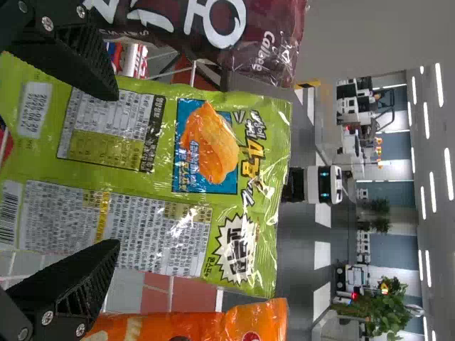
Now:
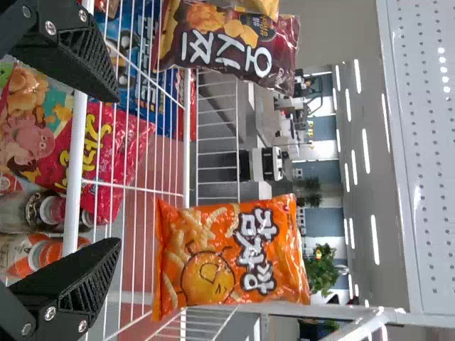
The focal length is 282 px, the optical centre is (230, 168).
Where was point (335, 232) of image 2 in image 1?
[407, 264]
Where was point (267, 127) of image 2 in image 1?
[328, 143]
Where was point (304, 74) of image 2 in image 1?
[373, 87]
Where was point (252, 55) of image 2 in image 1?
[201, 3]
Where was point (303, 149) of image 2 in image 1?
[369, 168]
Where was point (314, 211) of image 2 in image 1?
[381, 237]
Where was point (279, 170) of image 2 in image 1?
[338, 192]
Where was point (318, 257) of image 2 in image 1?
[384, 292]
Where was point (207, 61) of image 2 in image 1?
[109, 18]
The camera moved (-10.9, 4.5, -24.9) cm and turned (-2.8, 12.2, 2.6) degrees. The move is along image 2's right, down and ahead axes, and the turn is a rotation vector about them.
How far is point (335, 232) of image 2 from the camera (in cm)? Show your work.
Match in image 1: (407, 264)
Lens distortion: small
Corrected for the turn = (407, 264) rotated by (2.8, -12.2, -2.6) degrees = (334, 234)
Shift in y = 234 - 232 = 2 px, too small to triangulate
Depth by eye: about 666.1 cm
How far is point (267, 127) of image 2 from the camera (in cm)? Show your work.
Match in image 1: (328, 143)
Lens distortion: small
Corrected for the turn = (328, 143) rotated by (2.8, -12.2, -2.6) degrees = (263, 128)
Shift in x = 263 - 267 = -4 px, too small to triangulate
Depth by eye: about 628.1 cm
